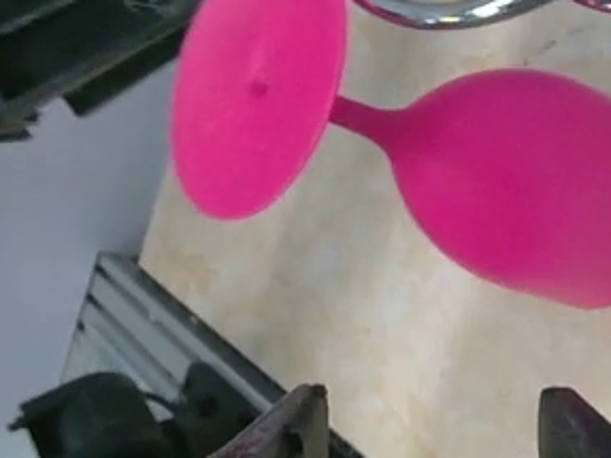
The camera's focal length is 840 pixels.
1. The surface at 471,137 further away than the surface at 167,433?
no
2. What's the as-the-crow-flies distance from the surface at 367,307 to the surface at 22,246? Tell me briefly.
I get 39.0 cm.
3. Ranking the surface at 367,307 and the surface at 488,224 by distance from the camera, which comes out farther? Tell me briefly.
It's the surface at 367,307.
